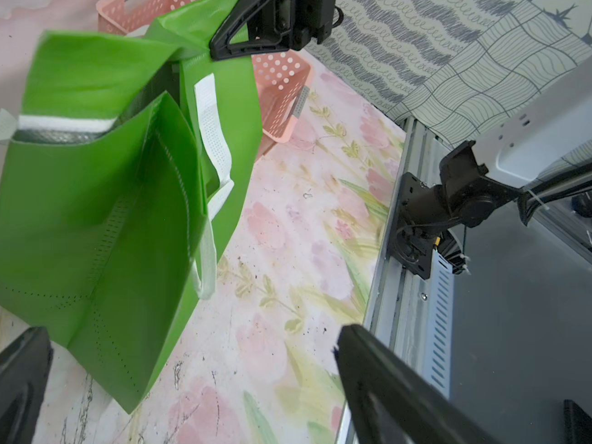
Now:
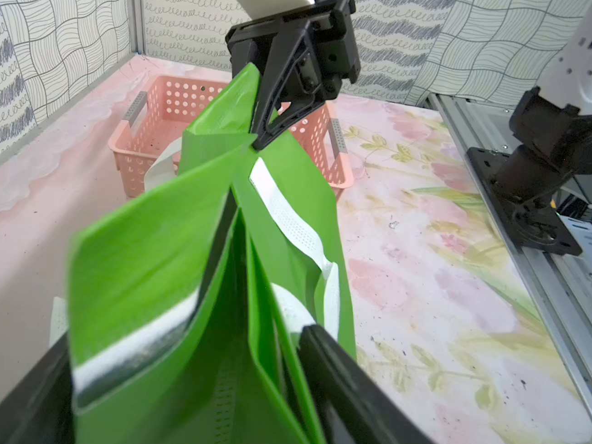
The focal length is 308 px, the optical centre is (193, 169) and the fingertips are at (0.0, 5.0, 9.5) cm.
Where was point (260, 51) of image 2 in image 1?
out of view
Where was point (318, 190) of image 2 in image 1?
[250, 127]
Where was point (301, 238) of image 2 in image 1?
[216, 152]
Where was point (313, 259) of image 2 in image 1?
[217, 171]
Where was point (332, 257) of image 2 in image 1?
[234, 178]
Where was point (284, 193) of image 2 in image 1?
[220, 113]
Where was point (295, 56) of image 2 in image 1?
out of view
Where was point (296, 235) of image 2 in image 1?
[213, 147]
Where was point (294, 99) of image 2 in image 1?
[264, 35]
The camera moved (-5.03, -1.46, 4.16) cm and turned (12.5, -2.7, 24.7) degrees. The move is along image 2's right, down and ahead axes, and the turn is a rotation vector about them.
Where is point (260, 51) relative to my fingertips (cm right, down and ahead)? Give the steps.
In image 1: out of view, so can't triangulate
Depth ≈ 25.1 cm
Right of the camera ≈ 5.4 cm
Down from the camera ≈ -9.0 cm
From the fingertips = (right, down, depth) − fingertips = (5.4, -9.0, 25.1) − (0.0, 5.0, 9.5) = (5.4, -14.0, 15.6) cm
If I closed now, would that point be between the fingertips? no
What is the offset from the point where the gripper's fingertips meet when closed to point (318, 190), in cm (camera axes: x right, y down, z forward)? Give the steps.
In image 1: (250, 127)
Lens distortion: small
Without the rotation = (250, 127) rotated by (-12.5, 2.7, -24.7) degrees = (255, 169)
Parallax in x = 255 − 318 = -63 px
Pixels from centre = 255 − 193 = 62 px
Depth = (focal length × move right − pixels from centre × move ahead) / parallax = (308 × (-5.03) − 62 × 4.16) / (-63) = (-1549.24 − 257.92) / (-63) = -1807.16 / (-63) = 28.7 cm
Right of the camera = (x − centre x) × depth / focal length = (318 − 193) × 28.7 / 308 = 11.6 cm
Down from the camera = (y − centre y) × depth / focal length = (190 − 169) × 28.7 / 308 = 2.0 cm
From the fingertips = (right, down, depth) − fingertips = (11.6, 2.0, 28.7) − (0.0, 5.0, 9.5) = (11.6, -3.0, 19.2) cm
If I closed now, would that point be between the fingertips? no
